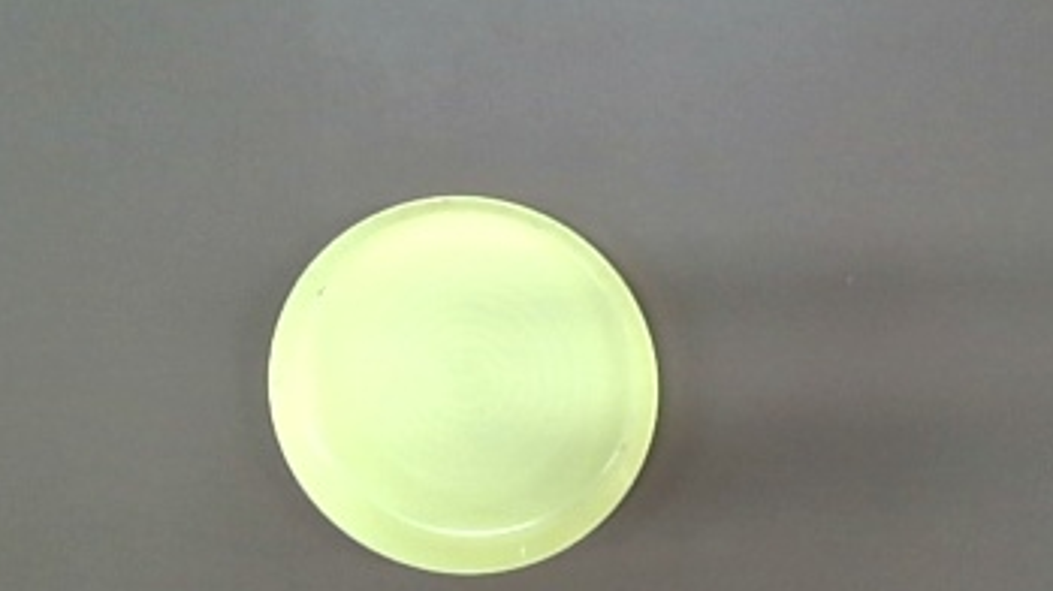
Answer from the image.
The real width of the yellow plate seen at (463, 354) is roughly 18.4 cm.
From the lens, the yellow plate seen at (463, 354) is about 56.7 cm away.
